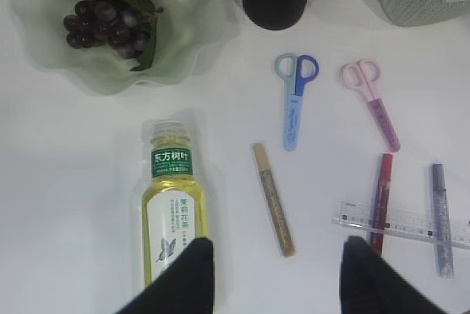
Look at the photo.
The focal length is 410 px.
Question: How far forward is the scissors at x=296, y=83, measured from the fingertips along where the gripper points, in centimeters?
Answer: about 39.5 cm

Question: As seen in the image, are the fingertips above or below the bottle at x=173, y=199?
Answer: below

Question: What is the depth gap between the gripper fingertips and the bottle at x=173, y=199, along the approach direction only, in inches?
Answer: about 9.9 in

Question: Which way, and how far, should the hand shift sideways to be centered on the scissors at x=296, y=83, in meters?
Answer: right by 0.025 m

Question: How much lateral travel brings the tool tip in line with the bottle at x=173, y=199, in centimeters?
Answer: left by 9.6 cm

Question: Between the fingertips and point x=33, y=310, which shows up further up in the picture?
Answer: the fingertips

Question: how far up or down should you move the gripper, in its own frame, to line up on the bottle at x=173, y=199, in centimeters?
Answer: down by 10.7 cm

